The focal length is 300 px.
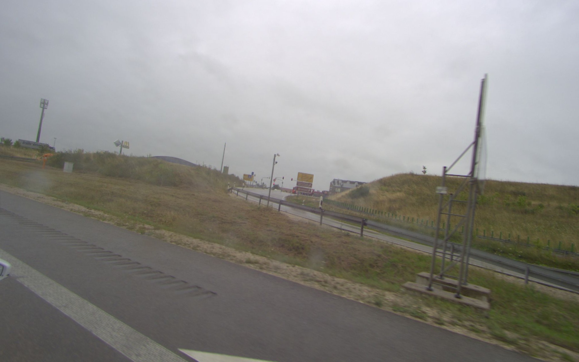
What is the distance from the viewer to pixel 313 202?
48928mm

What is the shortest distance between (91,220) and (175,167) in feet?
99.2

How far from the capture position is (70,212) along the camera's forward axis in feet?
28.6

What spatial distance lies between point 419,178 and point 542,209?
26553 mm

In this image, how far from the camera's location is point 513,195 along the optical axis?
5718cm

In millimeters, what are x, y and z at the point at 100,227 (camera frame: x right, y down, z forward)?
(-4592, 885, 7167)

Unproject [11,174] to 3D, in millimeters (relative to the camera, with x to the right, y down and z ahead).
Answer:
(-20481, -999, 21804)

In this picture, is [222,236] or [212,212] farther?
[212,212]

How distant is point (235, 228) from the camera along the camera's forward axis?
11205mm

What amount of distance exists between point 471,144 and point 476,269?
4.59 m

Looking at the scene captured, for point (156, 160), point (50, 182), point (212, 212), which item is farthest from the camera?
point (156, 160)

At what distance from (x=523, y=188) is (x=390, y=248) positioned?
65471mm

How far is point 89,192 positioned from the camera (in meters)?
16.5

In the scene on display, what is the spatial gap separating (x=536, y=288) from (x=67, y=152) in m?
66.4

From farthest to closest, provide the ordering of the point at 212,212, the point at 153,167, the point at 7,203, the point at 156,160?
the point at 156,160, the point at 153,167, the point at 212,212, the point at 7,203

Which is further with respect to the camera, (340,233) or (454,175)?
(340,233)

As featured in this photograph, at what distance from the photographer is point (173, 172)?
3301cm

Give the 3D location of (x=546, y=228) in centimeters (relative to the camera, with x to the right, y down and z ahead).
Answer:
(3215, 472, 3735)

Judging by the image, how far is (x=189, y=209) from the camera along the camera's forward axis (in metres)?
13.5

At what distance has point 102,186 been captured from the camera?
18047 mm

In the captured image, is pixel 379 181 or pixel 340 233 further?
pixel 379 181

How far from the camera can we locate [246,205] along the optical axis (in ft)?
68.6

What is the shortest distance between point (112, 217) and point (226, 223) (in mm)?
3937
